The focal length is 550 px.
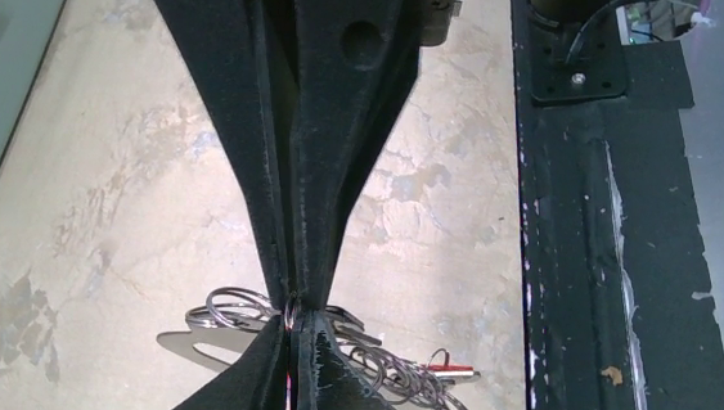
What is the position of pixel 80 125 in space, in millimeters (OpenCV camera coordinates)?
(-298, -84, 568)

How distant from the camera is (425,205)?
43.7 centimetres

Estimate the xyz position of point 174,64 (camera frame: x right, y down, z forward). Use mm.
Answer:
(-199, -148, 579)

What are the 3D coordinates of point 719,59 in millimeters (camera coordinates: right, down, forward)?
(269, -109, 435)

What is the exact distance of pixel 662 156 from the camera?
40.7 centimetres

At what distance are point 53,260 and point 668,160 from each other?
1.691 feet

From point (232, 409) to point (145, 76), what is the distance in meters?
0.567

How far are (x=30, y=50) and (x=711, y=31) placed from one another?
2.193 ft

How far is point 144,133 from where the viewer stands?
54.1 cm

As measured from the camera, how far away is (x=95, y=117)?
568 mm

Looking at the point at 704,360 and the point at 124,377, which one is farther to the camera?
the point at 124,377

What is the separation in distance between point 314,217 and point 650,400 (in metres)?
0.303

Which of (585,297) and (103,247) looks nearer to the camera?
(585,297)

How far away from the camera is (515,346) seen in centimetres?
37.1

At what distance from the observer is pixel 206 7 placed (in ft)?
0.313

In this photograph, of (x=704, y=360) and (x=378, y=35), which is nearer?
(x=378, y=35)

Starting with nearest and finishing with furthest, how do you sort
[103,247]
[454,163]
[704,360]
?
[704,360]
[454,163]
[103,247]

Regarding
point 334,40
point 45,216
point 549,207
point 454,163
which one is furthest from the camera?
point 45,216

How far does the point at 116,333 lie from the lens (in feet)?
1.440

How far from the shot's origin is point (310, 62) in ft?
0.329

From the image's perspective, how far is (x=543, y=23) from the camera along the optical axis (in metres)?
0.469

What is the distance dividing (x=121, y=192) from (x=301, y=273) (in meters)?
0.438

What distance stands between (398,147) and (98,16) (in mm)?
430
